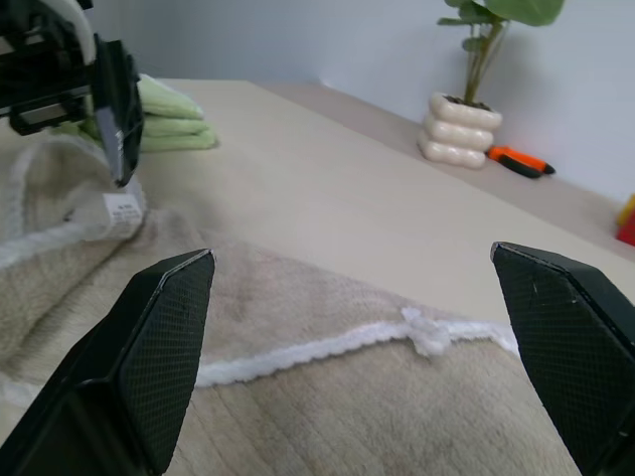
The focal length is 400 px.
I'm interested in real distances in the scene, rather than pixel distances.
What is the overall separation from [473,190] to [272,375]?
392 millimetres

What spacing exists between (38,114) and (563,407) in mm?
235

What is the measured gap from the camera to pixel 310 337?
20.9cm

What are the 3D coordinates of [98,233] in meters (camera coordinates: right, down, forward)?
(-0.116, -0.002, 0.209)

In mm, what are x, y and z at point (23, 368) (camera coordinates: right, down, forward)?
(-123, 55, 165)

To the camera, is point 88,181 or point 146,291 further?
point 88,181

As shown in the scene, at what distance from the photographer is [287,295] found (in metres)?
0.235

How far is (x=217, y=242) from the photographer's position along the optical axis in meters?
0.267

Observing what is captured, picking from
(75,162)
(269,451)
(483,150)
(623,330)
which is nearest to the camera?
(623,330)

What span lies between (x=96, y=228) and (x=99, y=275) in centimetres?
2.8

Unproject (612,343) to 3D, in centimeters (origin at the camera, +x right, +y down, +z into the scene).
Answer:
(4.5, 1.6, 6.1)

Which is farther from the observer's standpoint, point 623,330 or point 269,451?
point 269,451

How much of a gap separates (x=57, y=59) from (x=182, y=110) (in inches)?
9.70

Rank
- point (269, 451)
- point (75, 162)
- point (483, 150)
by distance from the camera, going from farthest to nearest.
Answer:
point (483, 150) > point (75, 162) > point (269, 451)

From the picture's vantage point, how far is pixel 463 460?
16.5cm

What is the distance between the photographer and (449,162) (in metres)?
0.566

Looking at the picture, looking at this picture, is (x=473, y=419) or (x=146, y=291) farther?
(x=473, y=419)

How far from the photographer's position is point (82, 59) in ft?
0.591

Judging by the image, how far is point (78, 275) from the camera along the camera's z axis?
20.5 cm

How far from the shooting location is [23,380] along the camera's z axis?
161 millimetres

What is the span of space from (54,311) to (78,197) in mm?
90

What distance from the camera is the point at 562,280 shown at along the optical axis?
0.239 feet

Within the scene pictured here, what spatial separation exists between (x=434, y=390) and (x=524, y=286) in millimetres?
126
